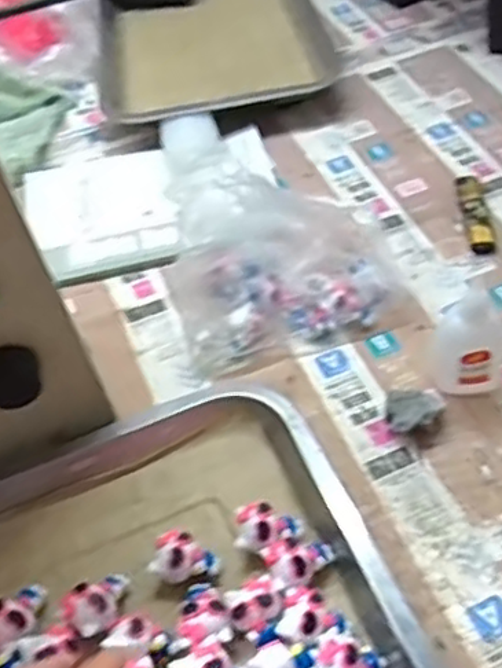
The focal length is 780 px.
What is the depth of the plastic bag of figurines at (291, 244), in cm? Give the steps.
Edge pixels: (207, 114), (207, 378)
Actual span ~ 17.3 cm
Span in pixels = 378 - 114 = 264 px
Depth = focal length * actual span / span in pixels = 780 * 17.3 / 264 = 51.1 cm
